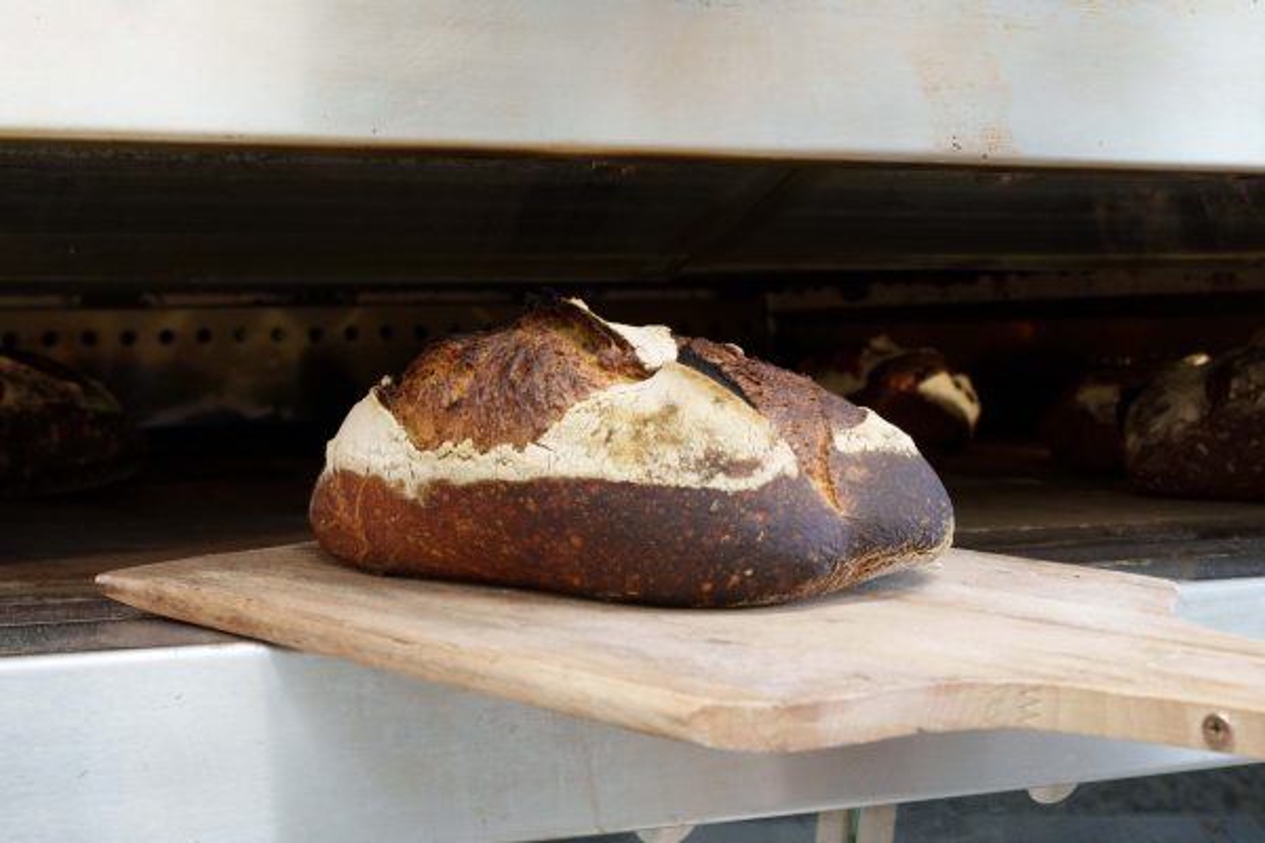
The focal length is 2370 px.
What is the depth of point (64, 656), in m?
0.89
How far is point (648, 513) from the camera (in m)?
0.93
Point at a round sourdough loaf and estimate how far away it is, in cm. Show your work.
Location: (620, 473)
Endpoints: (329, 447), (943, 492)
Span in the image = sqrt((943 - 329)**2 + (492 - 447)**2) = 616 px
True span ~ 25.0 cm
Depth = focal length * true span / span in the image = 2370 * 25.0 / 616 = 96.2 cm
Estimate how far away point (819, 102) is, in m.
1.02
